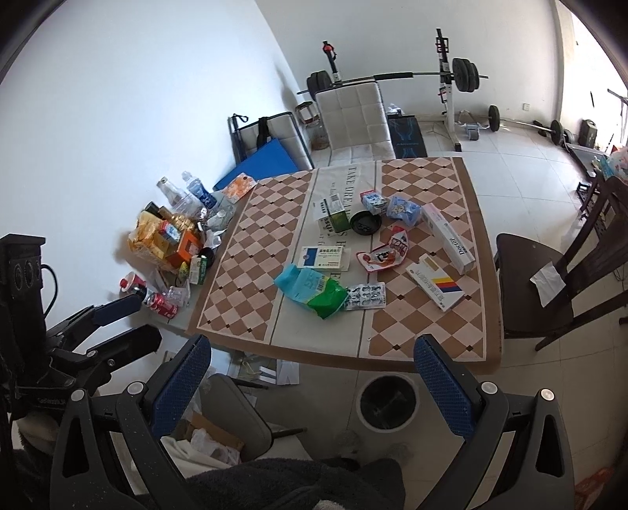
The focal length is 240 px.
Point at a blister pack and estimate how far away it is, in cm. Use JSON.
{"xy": [364, 296], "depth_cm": 56.4}
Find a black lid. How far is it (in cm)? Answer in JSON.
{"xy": [364, 223], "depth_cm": 67.1}
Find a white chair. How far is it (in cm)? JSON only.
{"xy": [355, 118], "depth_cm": 128.0}
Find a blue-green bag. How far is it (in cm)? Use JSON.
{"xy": [313, 288], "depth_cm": 58.2}
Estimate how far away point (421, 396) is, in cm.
94.5
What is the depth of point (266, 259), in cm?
74.2
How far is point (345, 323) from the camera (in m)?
0.550
